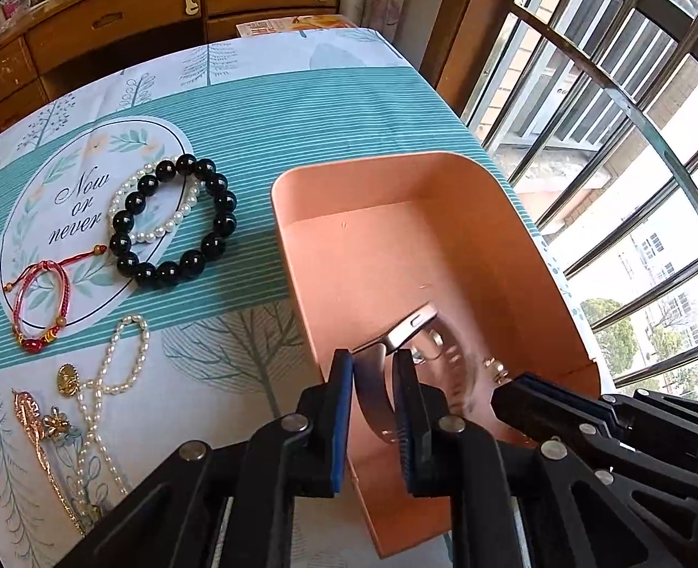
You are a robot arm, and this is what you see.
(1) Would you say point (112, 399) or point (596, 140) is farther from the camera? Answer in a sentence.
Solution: From the camera's viewpoint, the farther of point (112, 399) and point (596, 140) is point (596, 140).
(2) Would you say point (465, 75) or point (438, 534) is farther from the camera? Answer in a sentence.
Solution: From the camera's viewpoint, the farther of point (465, 75) and point (438, 534) is point (465, 75).
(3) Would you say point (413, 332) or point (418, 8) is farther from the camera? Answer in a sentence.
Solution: From the camera's viewpoint, the farther of point (413, 332) and point (418, 8) is point (418, 8).
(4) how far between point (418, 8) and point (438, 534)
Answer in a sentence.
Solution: Measured point to point, point (418, 8) and point (438, 534) are 89.6 centimeters apart.
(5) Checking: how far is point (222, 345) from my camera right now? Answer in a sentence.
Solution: The distance between the lens and point (222, 345) is 16.5 centimeters.
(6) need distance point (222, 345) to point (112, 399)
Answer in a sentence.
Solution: The Euclidean distance from point (222, 345) to point (112, 399) measures 7.6 centimeters.
